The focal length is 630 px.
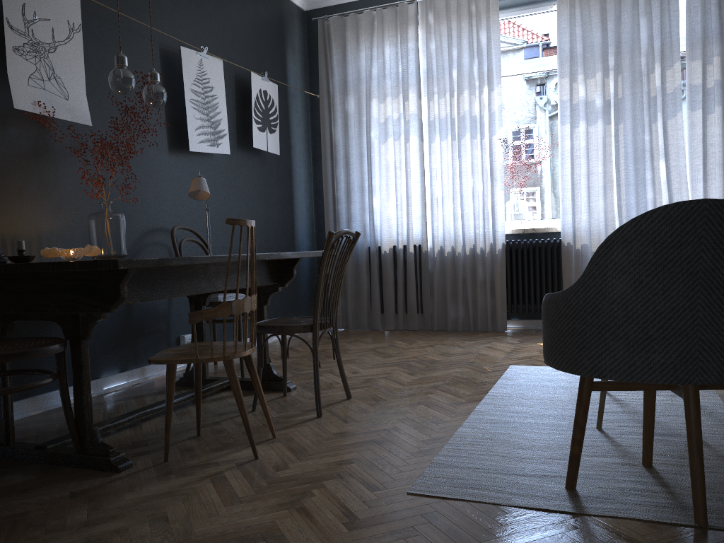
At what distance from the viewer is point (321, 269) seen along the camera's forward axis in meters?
2.73

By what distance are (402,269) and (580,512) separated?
3853 millimetres

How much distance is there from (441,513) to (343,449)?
0.65m

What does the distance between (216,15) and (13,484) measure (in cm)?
356

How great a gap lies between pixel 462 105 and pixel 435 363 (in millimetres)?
2325

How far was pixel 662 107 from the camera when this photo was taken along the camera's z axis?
4.56 meters

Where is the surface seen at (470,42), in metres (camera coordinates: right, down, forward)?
(0.87, -1.92, 5.05)

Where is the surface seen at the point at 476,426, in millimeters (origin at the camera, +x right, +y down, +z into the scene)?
(455, 575, 2484)

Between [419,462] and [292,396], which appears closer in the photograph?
[419,462]

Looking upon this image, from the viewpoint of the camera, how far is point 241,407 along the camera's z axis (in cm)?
221

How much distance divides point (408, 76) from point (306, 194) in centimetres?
137

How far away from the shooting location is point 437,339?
489cm

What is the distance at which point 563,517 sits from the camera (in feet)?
5.40

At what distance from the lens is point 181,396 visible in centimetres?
297

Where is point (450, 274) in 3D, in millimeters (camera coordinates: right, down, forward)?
(736, -57, 5245)

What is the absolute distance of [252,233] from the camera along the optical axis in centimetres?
229

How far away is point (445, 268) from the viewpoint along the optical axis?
17.2 feet

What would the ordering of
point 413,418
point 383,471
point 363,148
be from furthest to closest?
1. point 363,148
2. point 413,418
3. point 383,471

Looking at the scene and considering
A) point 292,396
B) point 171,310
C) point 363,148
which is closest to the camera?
point 292,396

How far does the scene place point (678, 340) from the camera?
155cm

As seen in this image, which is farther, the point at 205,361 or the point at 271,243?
the point at 271,243

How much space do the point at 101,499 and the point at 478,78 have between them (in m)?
4.29

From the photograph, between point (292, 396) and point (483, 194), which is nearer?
point (292, 396)
